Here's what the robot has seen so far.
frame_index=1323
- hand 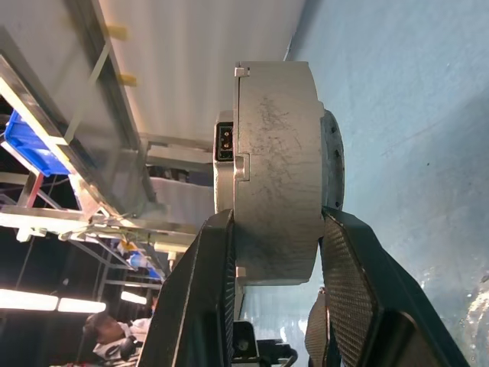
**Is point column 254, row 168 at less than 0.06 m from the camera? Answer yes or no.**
no

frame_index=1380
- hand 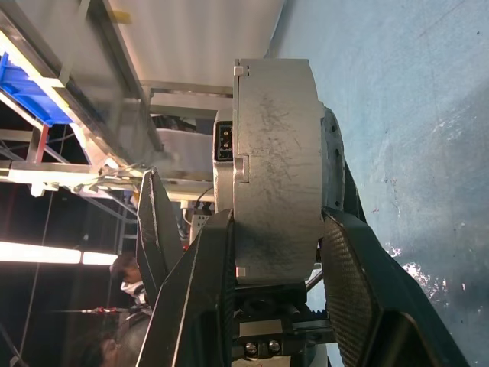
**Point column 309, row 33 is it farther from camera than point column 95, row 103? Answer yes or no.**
no

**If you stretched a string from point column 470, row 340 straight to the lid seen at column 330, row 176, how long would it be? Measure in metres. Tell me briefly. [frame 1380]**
It's about 0.119 m.

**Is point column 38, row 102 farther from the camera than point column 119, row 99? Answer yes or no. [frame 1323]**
no

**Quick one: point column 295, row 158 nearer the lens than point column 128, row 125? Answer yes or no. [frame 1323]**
yes

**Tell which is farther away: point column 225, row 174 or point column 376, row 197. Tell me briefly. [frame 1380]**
Point column 376, row 197, I'd say.

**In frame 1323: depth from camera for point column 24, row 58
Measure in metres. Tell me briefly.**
About 0.423 m.

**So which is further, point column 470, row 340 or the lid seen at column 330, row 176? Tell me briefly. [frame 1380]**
point column 470, row 340

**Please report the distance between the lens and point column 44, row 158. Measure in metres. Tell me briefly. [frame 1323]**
Around 0.670 m.

